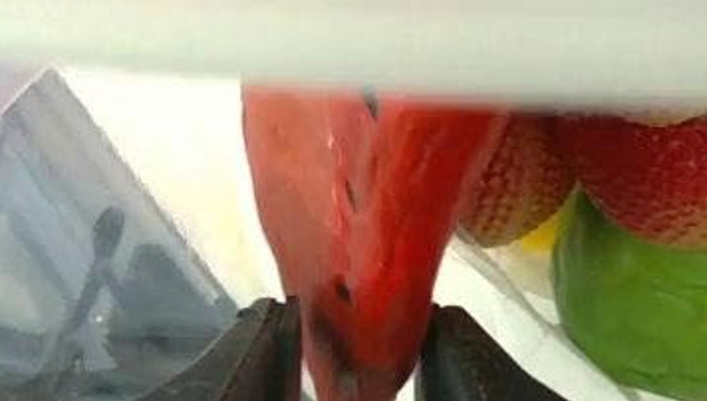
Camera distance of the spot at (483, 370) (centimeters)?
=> ~10.6 centimeters
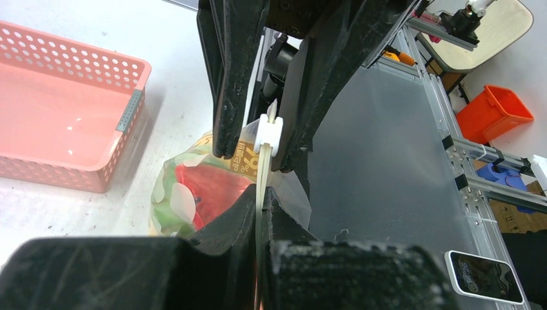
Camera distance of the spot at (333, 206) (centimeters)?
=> ~51.1 centimeters
